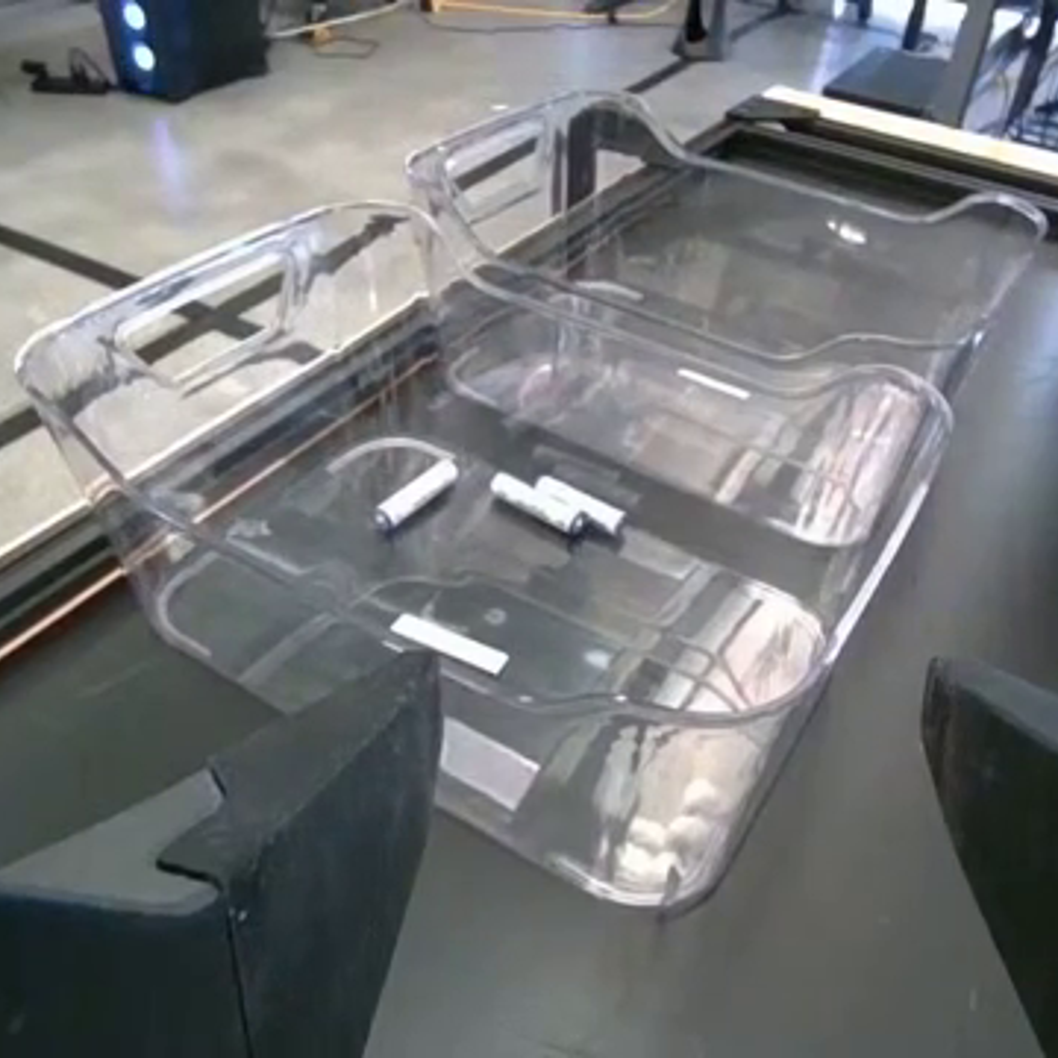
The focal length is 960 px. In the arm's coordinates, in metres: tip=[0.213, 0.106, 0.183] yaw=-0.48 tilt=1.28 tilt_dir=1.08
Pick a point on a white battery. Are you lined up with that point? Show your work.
White battery: pixel (418, 495)
Going straight down, the gripper lands: below the image
Error right in the image ≈ -0.082 m
Error up in the image ≈ 0.256 m
Image right, in the arm's axes = (cos(yaw), sin(yaw)) = (cos(-0.48), sin(-0.48)) = (0.887, -0.462)
Image up, in the arm's axes = (-sin(yaw), cos(yaw)) = (0.462, 0.887)
Move = error right × image right + error up × image up = -0.082 × (0.887, -0.462) + 0.256 × (0.462, 0.887) = (0.046, 0.265) m
Goal = tip + move = (0.213, 0.106) + (0.046, 0.265) = (0.259, 0.371) m
Length of the move = √(0.046² + 0.265²) = 0.269 m
Lined up (within 0.02 m)? 0.269 ≥ 0.02, so no
